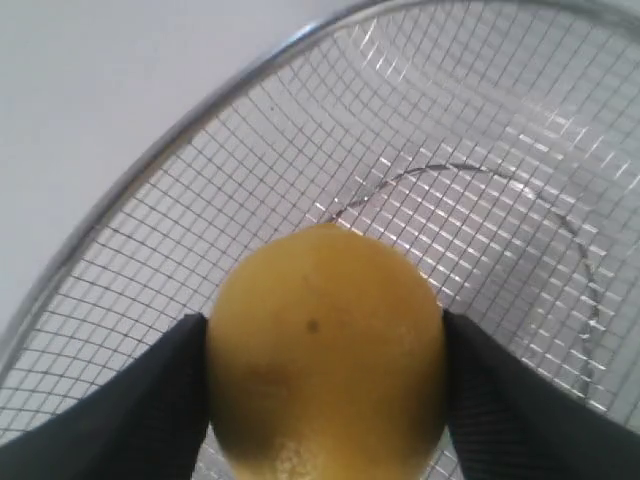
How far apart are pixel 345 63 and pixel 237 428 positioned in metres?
0.122

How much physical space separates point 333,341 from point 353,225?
0.113 metres

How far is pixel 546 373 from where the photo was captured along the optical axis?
0.183 m

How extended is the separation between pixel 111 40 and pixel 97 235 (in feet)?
0.473

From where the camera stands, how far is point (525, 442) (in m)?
0.074

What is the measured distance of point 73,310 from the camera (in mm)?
175

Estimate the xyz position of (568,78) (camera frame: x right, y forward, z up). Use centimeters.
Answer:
(7.9, 15.7, 4.4)

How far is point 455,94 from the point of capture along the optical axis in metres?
0.178

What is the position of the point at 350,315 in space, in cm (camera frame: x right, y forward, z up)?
(0.6, 9.8, -1.9)

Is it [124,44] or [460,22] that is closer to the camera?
[460,22]

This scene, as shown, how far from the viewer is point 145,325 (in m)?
0.189

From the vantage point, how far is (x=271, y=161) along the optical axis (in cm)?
19.3

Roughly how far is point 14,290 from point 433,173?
0.641 feet

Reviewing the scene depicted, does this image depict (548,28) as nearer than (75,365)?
Yes

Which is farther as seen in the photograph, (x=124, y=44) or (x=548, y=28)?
(x=124, y=44)

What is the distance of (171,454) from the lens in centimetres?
9.2

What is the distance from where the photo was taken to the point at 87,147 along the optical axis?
9.49 inches
